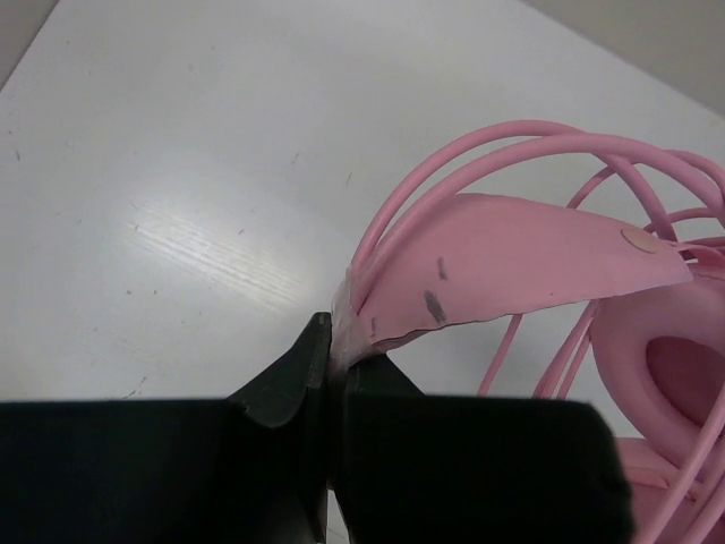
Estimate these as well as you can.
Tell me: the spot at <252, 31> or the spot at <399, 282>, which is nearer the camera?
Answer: the spot at <399, 282>
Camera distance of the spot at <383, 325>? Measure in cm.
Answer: 10.4 centimeters
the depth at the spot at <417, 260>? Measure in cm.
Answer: 10.9 centimeters
